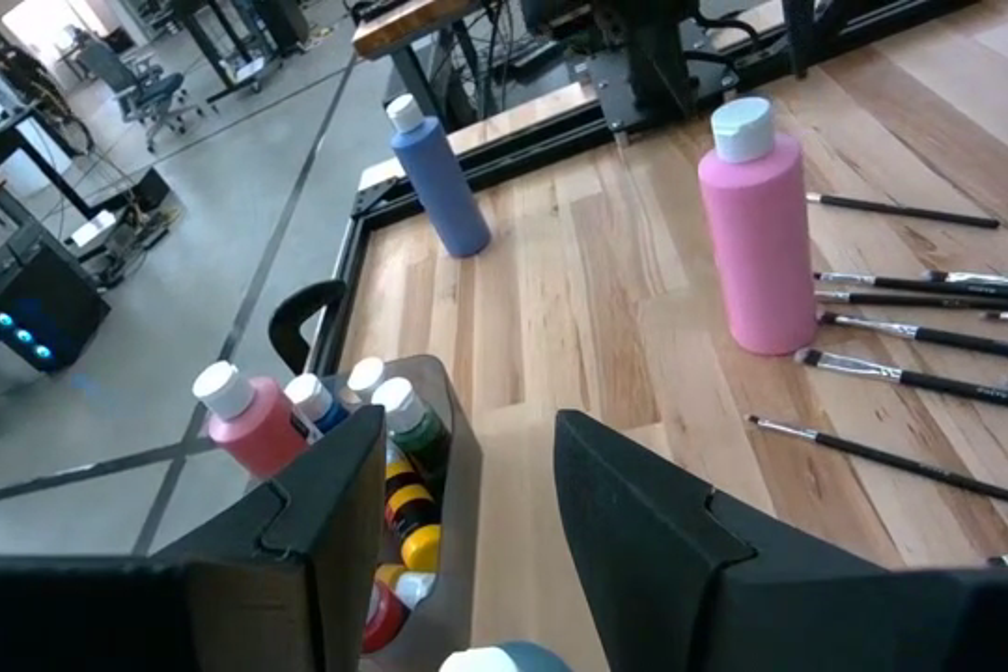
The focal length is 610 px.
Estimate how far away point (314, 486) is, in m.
0.075
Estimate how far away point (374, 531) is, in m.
0.092
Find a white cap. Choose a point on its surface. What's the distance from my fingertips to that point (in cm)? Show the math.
Where the fingertips would meet: pixel (474, 446), depth ≈ 11.0 cm
White cap: pixel (743, 124), depth ≈ 29.9 cm
Forward = object depth - fingertip depth = 29.9 - 11.0 = 18.9 cm
Right of the fingertips ≈ 15.2 cm
Down from the fingertips ≈ -12.7 cm
Distance = √(forward² + right² + down²) = √(18.9² + 15.2² + (-12.7)²) = 27.4 cm
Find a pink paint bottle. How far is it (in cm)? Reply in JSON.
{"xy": [753, 176], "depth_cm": 30.7}
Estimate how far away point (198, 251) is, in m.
3.445
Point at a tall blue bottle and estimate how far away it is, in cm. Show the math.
Location: (420, 146)
Edge pixels: (398, 99), (475, 252)
Size in the image = √((475 - 398)² + (252 - 99)²) = 171 px
Physical size ≈ 16.6 cm
Distance = focal length × physical size / size in the image = 610 × 16.6 / 171 = 59.2 cm
